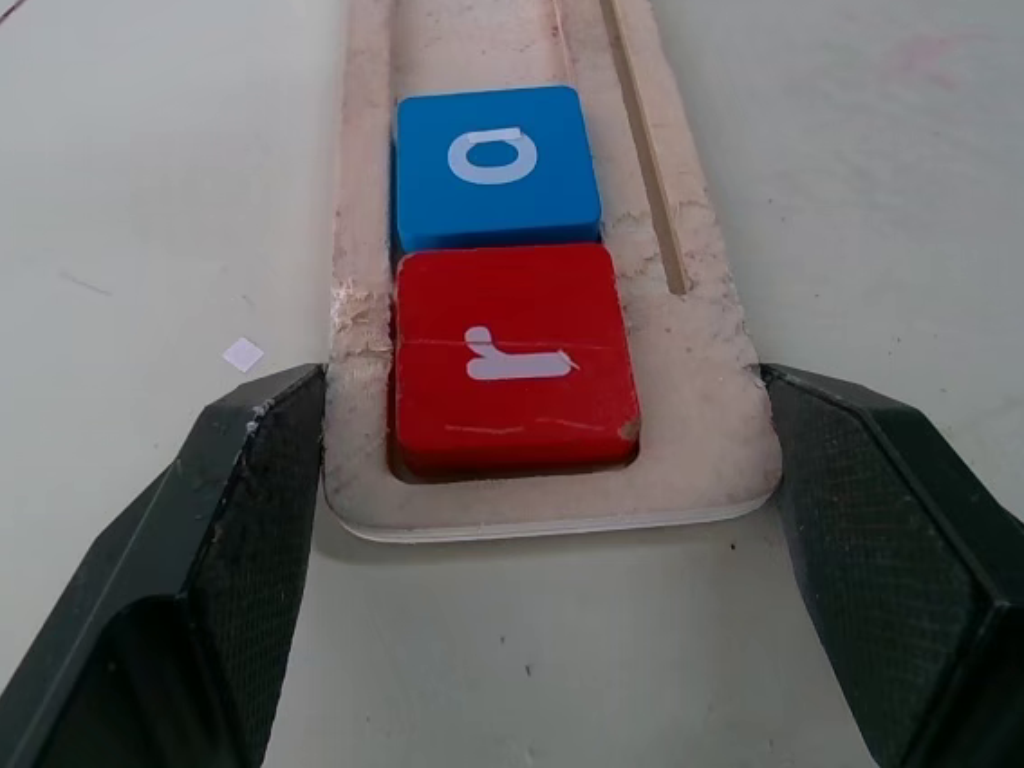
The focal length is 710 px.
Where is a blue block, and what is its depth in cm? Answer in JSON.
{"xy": [495, 167], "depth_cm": 10.7}
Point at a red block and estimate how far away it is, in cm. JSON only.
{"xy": [515, 378], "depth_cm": 8.6}
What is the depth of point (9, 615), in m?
0.083
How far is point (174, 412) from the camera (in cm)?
9.7
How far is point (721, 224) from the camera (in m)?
0.110
